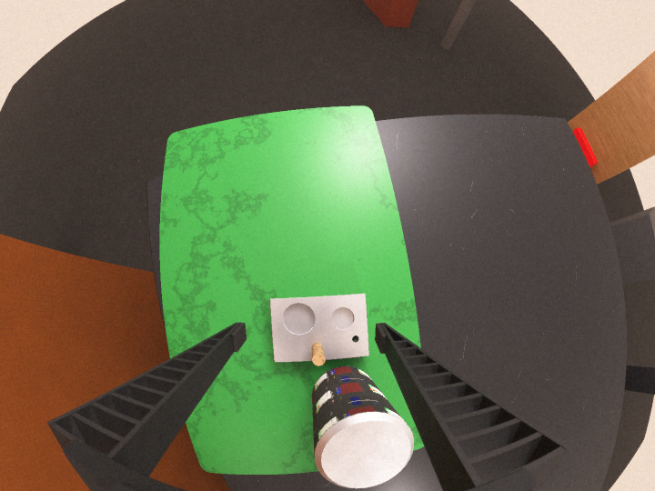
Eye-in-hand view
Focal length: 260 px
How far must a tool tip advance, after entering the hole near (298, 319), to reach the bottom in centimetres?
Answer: 0.6
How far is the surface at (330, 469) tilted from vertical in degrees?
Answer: 89
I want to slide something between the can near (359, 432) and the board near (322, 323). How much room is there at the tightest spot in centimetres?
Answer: 1.1
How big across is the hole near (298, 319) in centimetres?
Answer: 3.1
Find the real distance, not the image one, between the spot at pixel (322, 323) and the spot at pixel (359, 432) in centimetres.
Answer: 12.2
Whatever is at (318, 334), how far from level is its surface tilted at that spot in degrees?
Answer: 0
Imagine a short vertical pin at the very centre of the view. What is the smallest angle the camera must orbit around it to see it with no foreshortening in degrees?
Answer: 78
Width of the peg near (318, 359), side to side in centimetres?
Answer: 1.0
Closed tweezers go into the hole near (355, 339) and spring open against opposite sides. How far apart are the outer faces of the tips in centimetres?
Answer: 0.7
